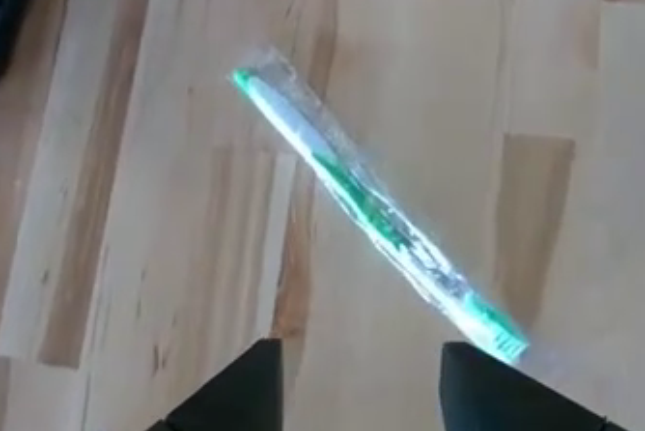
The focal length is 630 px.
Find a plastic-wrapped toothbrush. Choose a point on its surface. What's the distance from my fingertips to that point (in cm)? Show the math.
Where the fingertips would meet: at (357, 376), depth ≈ 11.0 cm
Plastic-wrapped toothbrush: at (271, 86), depth ≈ 29.8 cm
Ahead = object depth − fingertip depth = 29.8 − 11.0 = 18.8 cm
Right of the fingertips ≈ -2.3 cm
Down from the fingertips ≈ -10.5 cm
Straight-line distance = √(ahead² + right² + down²) = √(18.8² + (-2.3)² + (-10.5)²) = 21.7 cm
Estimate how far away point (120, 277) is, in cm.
29.5
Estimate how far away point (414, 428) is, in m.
0.266
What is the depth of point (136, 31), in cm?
31.6
